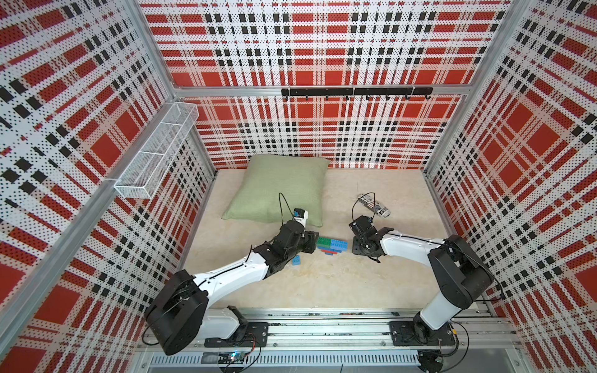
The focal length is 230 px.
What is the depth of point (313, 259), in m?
0.918
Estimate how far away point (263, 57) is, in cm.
83.4
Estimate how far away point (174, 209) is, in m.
0.949
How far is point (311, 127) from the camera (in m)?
1.088
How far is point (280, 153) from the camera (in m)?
1.219
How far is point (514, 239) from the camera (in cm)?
75.4
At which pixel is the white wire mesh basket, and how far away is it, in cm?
(142, 179), 69.6 cm
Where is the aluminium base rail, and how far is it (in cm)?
(265, 339), 73.5 cm
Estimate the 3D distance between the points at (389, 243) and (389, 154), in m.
0.716
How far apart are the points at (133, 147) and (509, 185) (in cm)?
123.5
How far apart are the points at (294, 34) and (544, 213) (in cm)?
95.0
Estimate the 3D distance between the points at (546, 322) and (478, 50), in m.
0.906
